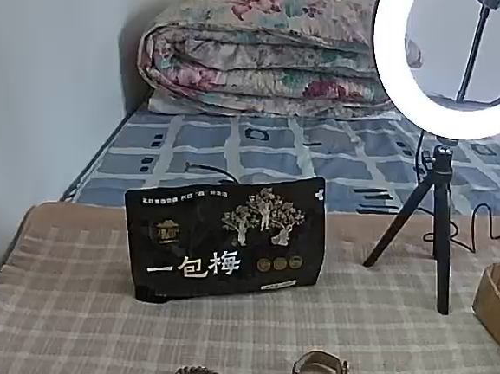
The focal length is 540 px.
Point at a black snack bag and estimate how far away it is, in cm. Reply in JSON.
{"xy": [216, 238], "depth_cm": 62.5}
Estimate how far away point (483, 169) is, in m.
1.129
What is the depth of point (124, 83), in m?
1.376
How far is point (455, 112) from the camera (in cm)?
56.2
